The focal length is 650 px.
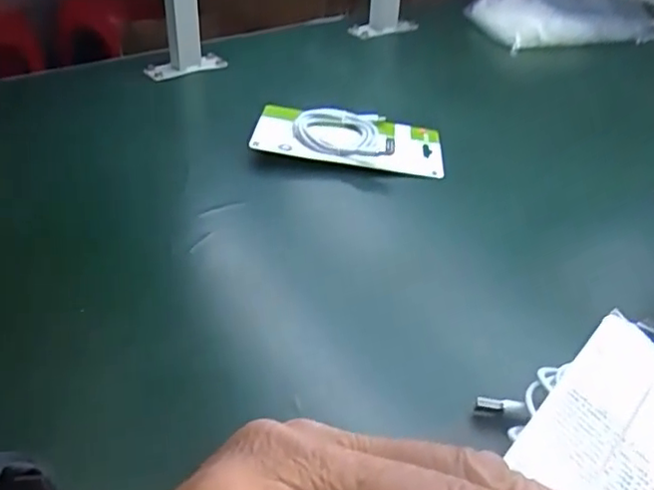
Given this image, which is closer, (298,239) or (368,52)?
(298,239)

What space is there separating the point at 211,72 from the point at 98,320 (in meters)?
0.328

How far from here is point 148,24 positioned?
2012 millimetres

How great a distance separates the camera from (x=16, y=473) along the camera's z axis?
22.6 centimetres

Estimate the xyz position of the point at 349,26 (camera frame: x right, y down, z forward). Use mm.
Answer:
(31, -307, 916)

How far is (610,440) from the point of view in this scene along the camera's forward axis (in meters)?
0.199

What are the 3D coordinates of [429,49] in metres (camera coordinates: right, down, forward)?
(0.125, -0.241, 0.809)

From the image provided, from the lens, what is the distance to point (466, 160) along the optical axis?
2.070 ft

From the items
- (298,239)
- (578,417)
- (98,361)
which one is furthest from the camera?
(98,361)

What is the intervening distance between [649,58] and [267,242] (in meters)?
0.532

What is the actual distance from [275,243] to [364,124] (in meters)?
0.145

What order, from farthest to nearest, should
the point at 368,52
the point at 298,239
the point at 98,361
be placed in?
1. the point at 368,52
2. the point at 98,361
3. the point at 298,239

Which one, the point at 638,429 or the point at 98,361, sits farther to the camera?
the point at 98,361

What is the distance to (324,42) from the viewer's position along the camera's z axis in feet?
2.842

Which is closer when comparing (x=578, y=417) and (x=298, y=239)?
(x=578, y=417)

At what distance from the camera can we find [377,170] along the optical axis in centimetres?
58.7

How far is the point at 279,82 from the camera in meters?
0.820

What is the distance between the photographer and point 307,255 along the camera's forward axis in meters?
0.652

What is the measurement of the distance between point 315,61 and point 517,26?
255 millimetres

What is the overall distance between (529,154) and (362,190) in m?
0.179

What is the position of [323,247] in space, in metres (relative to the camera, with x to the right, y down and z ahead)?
(-0.004, 0.002, 0.641)

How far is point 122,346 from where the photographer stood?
2.380 ft

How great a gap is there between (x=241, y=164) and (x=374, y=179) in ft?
0.411
